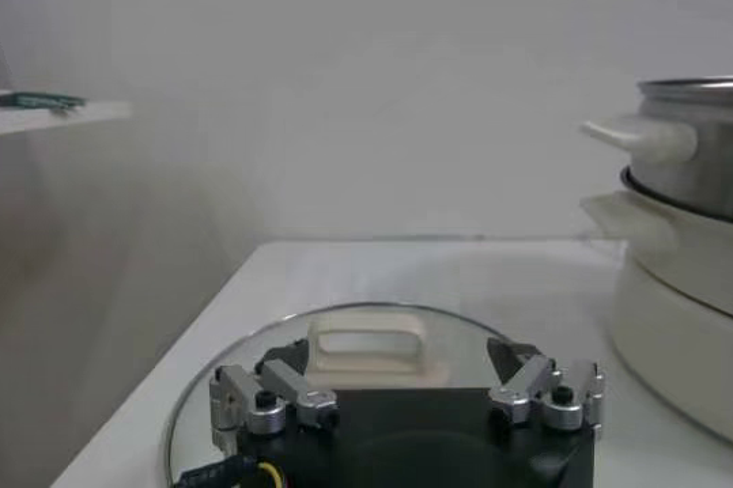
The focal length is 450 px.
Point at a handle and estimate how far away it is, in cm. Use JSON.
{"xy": [658, 142], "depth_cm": 27.3}
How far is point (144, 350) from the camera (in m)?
0.794
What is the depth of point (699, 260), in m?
0.271
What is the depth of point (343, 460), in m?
0.133
